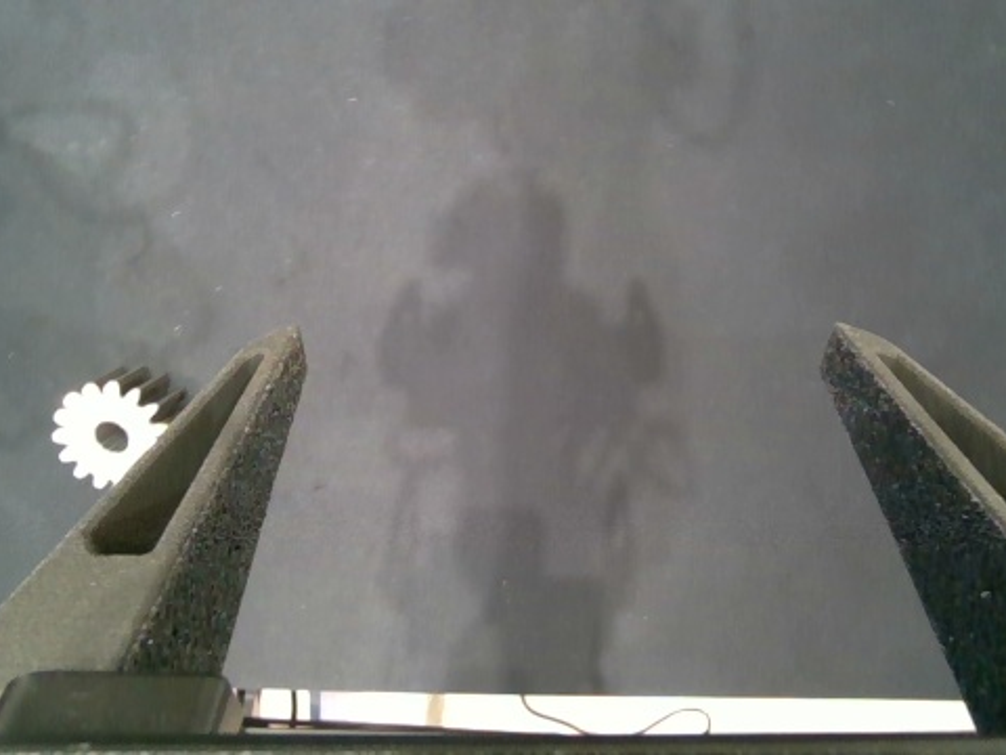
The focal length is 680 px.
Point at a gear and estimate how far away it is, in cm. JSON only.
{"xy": [112, 416], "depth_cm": 29.6}
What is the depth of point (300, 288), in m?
0.315
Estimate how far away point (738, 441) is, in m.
0.341
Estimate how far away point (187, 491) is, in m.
0.088
